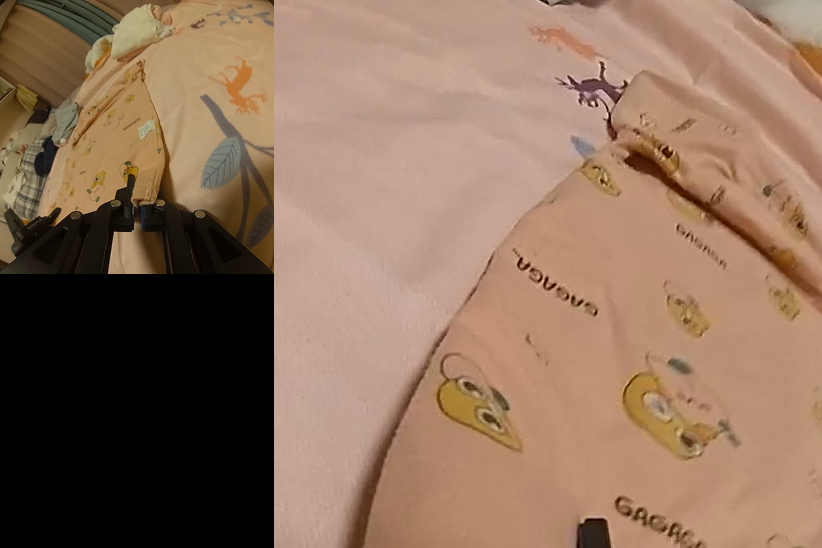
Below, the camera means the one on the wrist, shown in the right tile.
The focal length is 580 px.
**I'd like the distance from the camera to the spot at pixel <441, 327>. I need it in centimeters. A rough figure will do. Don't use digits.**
fifteen centimetres

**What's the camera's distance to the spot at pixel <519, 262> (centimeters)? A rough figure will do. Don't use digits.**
eighteen centimetres

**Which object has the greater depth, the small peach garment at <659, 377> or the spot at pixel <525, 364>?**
the small peach garment at <659, 377>

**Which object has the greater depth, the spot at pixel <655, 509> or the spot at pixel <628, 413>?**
the spot at pixel <628, 413>

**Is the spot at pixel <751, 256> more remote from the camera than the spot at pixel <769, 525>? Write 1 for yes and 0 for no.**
1

